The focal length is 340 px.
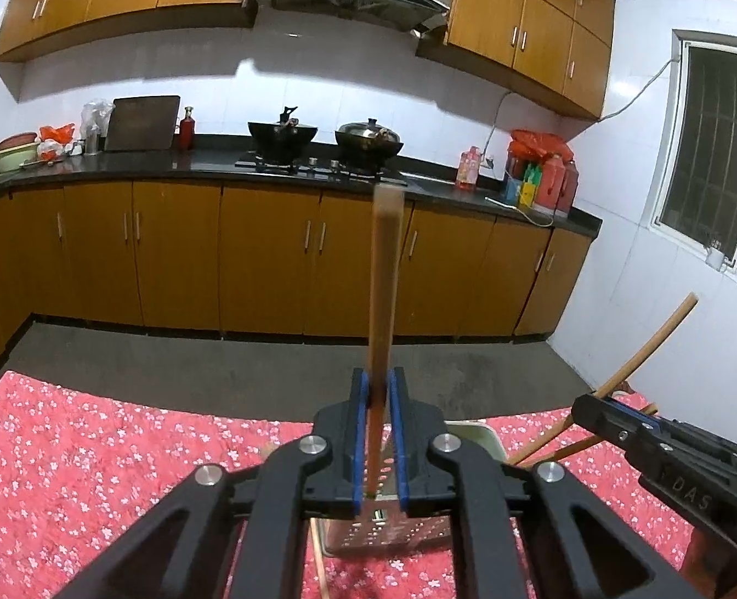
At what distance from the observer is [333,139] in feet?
5.390

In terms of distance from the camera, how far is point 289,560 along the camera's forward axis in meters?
0.044

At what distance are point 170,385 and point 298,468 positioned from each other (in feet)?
4.435

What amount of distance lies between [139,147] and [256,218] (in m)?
0.917

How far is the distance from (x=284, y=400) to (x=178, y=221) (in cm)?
80.9

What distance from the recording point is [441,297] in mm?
1601

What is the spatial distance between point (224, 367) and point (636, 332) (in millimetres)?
2017

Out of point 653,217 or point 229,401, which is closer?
point 229,401

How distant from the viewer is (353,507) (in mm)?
63

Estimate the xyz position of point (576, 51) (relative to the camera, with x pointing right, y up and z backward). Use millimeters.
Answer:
(1174, 1419, -1249)

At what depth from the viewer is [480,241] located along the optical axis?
1.491 meters

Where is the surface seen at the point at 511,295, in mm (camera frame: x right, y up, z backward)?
(771, 18, -1701)

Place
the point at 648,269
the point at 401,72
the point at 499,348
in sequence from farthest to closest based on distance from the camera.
the point at 499,348 → the point at 401,72 → the point at 648,269

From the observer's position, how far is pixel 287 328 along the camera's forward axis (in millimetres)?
1499

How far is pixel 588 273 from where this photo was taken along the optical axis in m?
1.703

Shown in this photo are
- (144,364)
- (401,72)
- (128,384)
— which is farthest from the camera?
(401,72)

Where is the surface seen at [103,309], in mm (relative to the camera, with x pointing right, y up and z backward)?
(-1237, -50, -1212)

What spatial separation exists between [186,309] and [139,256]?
31.5 centimetres

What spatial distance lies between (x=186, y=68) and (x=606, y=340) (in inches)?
107.18

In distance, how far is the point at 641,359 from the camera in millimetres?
134

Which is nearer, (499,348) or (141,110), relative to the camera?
(141,110)

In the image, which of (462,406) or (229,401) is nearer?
(229,401)

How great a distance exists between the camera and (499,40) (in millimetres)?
1193
